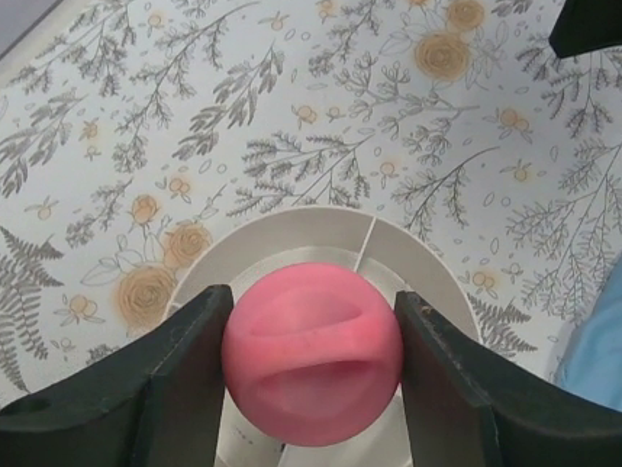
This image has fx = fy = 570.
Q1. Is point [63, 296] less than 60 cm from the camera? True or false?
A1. true

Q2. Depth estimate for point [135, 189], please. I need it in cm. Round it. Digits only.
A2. 38

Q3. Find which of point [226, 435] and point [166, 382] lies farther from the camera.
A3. point [226, 435]

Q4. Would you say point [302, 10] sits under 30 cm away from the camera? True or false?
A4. false

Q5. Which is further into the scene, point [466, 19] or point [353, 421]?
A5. point [466, 19]

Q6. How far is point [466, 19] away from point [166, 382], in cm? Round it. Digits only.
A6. 40

